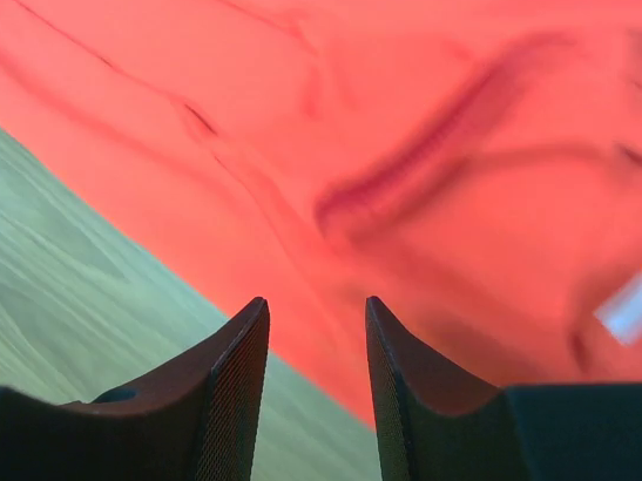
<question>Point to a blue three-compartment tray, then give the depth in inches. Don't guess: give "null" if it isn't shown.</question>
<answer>null</answer>
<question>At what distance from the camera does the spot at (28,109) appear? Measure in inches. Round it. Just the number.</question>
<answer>11</answer>
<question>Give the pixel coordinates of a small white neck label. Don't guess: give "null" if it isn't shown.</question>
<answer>(635,306)</answer>
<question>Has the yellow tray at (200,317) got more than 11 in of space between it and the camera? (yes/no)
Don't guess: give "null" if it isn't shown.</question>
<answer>null</answer>
